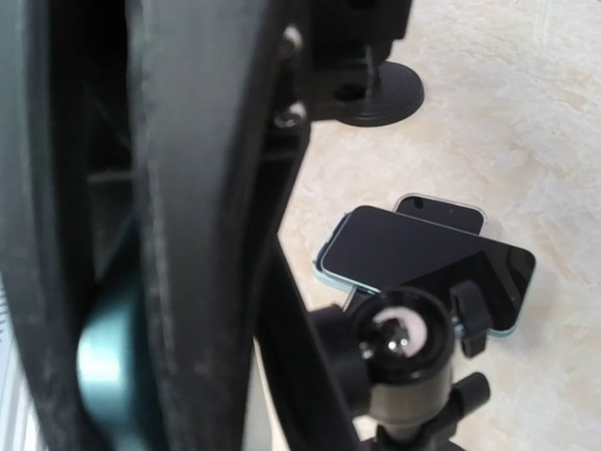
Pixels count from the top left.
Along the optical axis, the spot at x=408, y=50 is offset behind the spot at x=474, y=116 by 11 cm.
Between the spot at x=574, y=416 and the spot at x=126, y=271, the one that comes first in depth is the spot at x=126, y=271.
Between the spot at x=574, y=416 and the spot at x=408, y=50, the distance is 47 cm.
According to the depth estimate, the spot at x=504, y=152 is 43 cm from the camera.
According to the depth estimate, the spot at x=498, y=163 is 43 cm from the camera.
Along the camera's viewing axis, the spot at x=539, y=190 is 40 cm out.
